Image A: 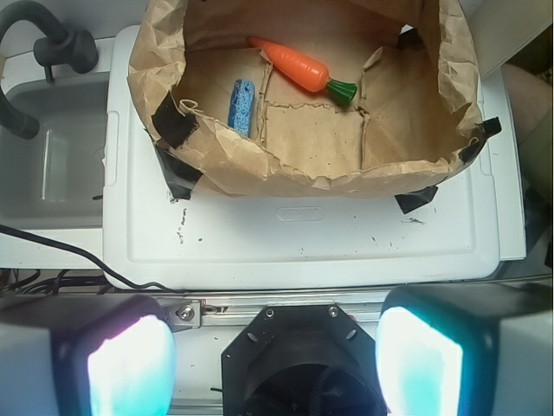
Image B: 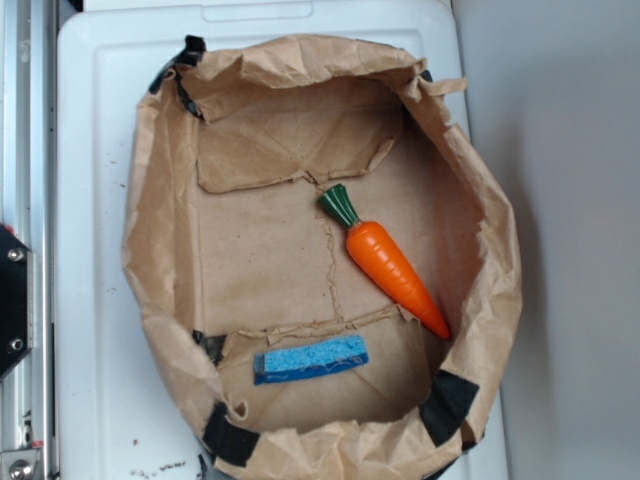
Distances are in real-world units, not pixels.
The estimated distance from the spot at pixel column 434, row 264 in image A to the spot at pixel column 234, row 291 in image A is 209 millimetres.
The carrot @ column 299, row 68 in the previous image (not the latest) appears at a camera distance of 292 millimetres.
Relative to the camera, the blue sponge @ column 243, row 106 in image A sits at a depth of 273 millimetres.
